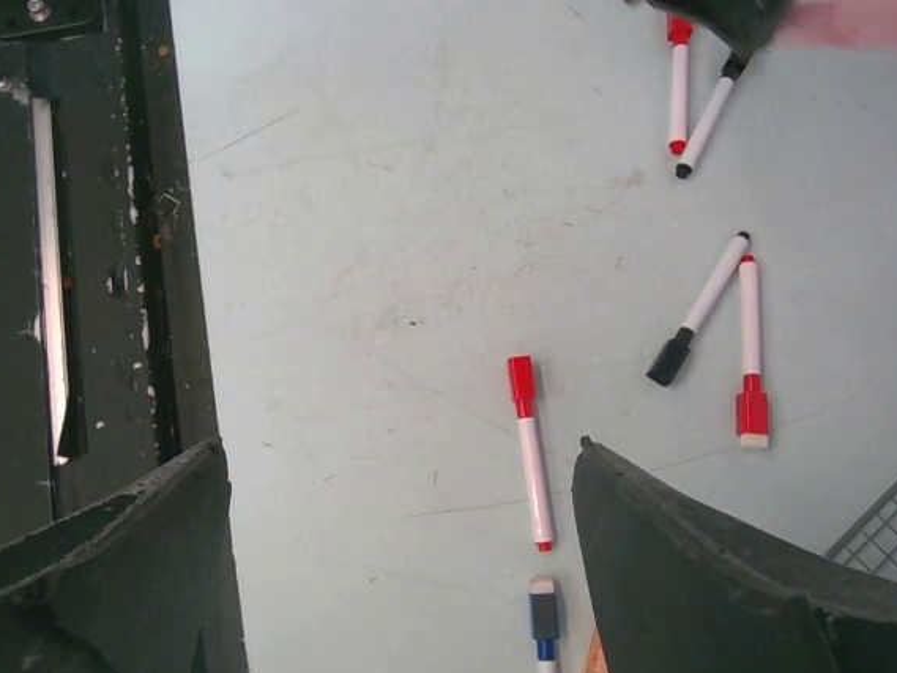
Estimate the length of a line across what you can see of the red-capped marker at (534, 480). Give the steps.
Real size ≈ 10.3 cm
Edges: (519, 357), (544, 551)
Apparent size = √((544 − 519)² + (551 − 357)²) = 196 px
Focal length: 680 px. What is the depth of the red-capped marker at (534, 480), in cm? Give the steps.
Distance = focal length × real size ÷ apparent size = 680 × 10.3 ÷ 196 = 35.7 cm
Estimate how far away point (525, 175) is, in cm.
41.1
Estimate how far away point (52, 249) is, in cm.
40.2
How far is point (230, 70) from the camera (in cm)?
43.2
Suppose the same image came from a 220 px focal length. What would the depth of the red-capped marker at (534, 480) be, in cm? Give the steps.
Distance = focal length × real size ÷ apparent size = 220 × 10.3 ÷ 196 = 11.6 cm
